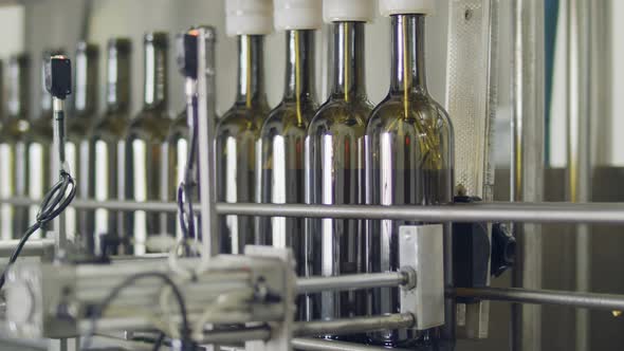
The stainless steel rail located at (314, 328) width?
0.01 meters.
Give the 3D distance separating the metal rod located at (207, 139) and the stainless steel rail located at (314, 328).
0.17 meters.
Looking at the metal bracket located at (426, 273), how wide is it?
0.04 meters.
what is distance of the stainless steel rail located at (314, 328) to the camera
1.18 meters.
